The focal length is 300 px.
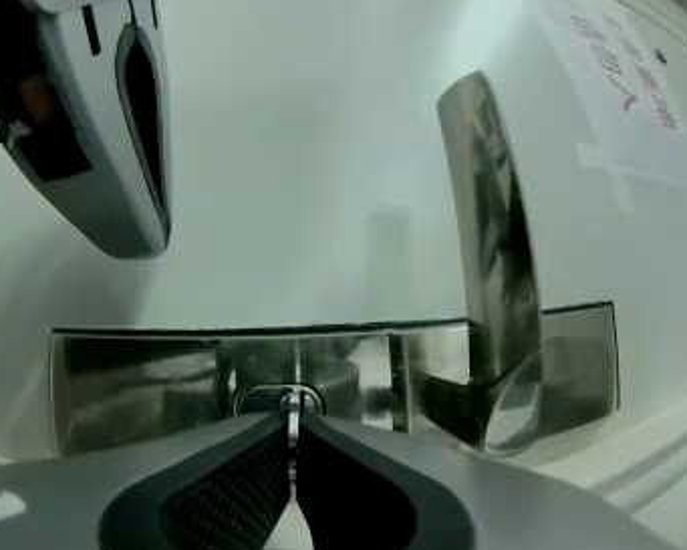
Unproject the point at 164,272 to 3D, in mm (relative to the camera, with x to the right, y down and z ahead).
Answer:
(-89, -1, 137)

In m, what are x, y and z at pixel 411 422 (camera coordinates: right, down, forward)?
(0.032, 0.067, 0.132)

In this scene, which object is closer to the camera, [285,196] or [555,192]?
[285,196]

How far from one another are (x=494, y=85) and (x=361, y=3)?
0.400 feet

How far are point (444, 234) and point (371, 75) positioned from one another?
114 millimetres

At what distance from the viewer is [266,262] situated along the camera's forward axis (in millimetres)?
145

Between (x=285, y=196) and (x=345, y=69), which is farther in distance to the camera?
(x=345, y=69)

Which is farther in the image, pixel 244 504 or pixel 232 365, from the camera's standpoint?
pixel 232 365

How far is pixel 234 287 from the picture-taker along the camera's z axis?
5.53 inches

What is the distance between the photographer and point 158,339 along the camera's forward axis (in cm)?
12.8

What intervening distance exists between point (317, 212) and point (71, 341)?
0.483 ft

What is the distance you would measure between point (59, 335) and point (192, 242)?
0.091m

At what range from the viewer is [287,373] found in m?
0.130

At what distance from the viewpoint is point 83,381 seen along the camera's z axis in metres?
0.117

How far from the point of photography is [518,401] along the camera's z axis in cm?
8.1

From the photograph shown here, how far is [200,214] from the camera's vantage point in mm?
145

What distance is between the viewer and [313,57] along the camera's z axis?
175 mm

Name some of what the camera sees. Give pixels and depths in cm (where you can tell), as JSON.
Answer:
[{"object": "brushed steel lock plate", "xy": [142, 381], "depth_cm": 12.2}, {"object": "silver lever handle", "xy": [490, 240], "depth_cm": 9.2}, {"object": "thin silver metal key", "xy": [295, 409]}]
